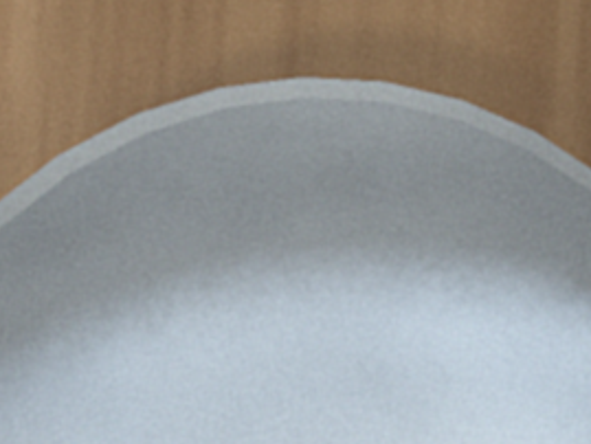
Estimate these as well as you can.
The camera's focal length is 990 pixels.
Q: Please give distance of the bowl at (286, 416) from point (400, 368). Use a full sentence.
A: In the real scene, the bowl at (286, 416) and point (400, 368) are separated by 0.023 meters, point to point.
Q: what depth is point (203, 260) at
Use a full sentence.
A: The photo places point (203, 260) at a depth of 0.165 meters.
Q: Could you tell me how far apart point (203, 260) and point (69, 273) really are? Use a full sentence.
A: The direct distance between point (203, 260) and point (69, 273) works out to 0.024 meters.
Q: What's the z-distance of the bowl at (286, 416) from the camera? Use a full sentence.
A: The distance from the camera to the bowl at (286, 416) is 0.172 meters.
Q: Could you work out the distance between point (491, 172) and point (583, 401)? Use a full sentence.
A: The Euclidean distance from point (491, 172) to point (583, 401) measures 0.046 meters.
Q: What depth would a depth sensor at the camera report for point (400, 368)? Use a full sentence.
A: The estimated depth of point (400, 368) from the camera is 0.179 meters.
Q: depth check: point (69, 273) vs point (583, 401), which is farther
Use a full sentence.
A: Between point (69, 273) and point (583, 401), the greater distance from the camera belongs to point (583, 401).
